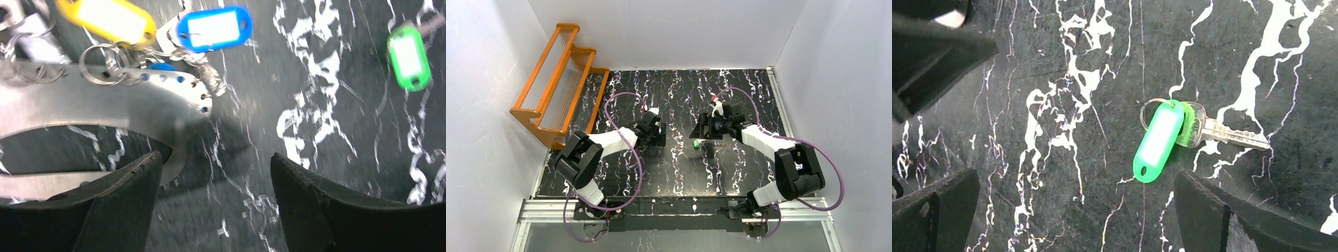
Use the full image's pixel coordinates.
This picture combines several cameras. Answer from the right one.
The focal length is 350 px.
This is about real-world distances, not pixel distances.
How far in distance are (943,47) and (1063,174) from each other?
11.9cm

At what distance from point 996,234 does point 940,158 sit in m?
0.106

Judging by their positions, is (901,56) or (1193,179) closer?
(1193,179)

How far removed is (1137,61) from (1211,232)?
0.124 m

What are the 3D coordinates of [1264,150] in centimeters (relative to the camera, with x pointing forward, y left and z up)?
(17.5, -7.3, -1.2)

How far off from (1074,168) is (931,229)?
6.00 inches

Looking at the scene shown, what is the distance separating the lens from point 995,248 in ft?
1.084

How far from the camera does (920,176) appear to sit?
1.294 feet

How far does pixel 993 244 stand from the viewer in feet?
1.083

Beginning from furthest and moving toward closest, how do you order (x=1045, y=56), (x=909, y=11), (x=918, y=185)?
(x=918, y=185), (x=909, y=11), (x=1045, y=56)

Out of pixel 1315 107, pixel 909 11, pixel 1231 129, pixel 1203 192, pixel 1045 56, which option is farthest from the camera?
pixel 909 11

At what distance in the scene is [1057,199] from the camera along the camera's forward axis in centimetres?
26.7

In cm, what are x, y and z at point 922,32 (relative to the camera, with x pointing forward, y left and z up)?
(20.0, 11.4, 5.5)

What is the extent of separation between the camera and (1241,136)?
0.590 feet

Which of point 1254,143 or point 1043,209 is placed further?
point 1043,209

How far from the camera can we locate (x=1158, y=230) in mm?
219

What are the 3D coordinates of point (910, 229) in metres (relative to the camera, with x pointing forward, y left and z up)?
(0.088, 0.054, -0.027)

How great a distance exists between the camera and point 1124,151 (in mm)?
223

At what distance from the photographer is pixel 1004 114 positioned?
0.285 m

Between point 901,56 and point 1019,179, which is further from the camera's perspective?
point 1019,179

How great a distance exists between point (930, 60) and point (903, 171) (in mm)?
271

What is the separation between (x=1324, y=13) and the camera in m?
0.153

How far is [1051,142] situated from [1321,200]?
17.2cm
